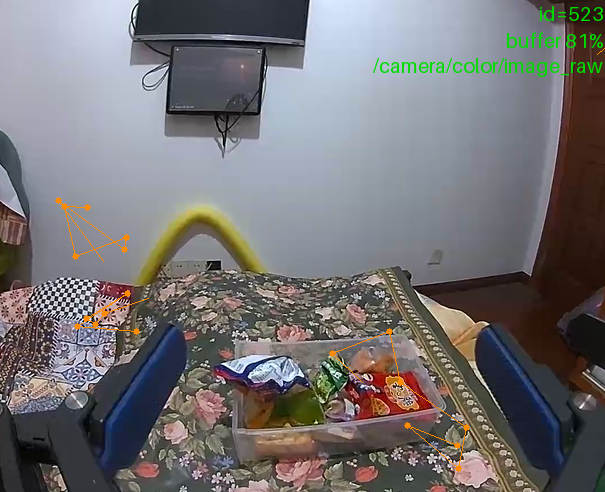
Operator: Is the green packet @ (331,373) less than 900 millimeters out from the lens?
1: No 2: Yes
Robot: 2
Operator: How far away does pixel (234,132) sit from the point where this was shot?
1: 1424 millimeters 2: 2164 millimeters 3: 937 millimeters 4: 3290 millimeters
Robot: 1
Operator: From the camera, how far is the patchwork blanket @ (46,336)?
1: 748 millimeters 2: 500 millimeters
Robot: 1
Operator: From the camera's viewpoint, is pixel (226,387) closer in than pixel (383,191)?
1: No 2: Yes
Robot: 2
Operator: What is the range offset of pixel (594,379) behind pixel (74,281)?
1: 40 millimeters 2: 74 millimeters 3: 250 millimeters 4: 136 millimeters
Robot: 4
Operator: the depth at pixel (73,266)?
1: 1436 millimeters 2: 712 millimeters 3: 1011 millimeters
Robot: 1
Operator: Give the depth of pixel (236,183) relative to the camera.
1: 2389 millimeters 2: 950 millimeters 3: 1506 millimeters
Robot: 3
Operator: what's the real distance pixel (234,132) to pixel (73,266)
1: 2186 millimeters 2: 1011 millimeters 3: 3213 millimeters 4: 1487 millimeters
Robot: 2
